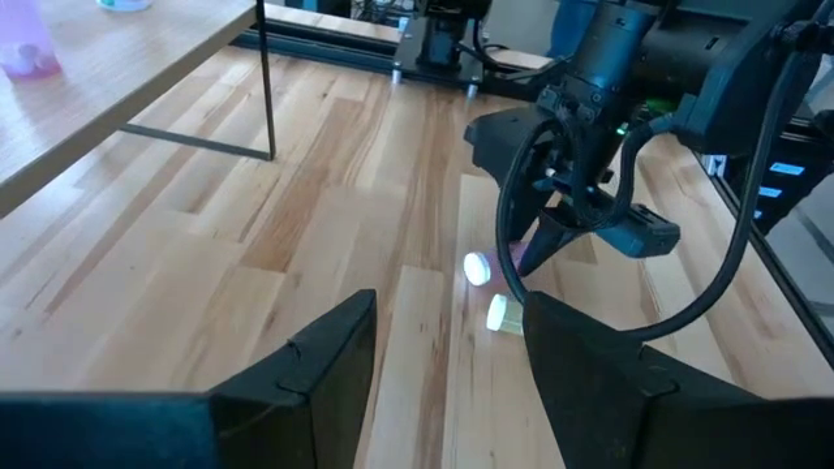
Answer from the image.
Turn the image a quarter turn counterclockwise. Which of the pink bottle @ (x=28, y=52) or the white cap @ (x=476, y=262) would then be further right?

the white cap

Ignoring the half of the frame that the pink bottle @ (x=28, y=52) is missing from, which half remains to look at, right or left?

left

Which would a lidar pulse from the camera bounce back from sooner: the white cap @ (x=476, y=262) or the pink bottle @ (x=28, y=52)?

the pink bottle

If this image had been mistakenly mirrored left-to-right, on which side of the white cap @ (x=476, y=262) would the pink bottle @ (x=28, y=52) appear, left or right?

right

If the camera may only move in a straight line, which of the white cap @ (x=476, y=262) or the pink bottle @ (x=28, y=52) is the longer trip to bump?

the white cap

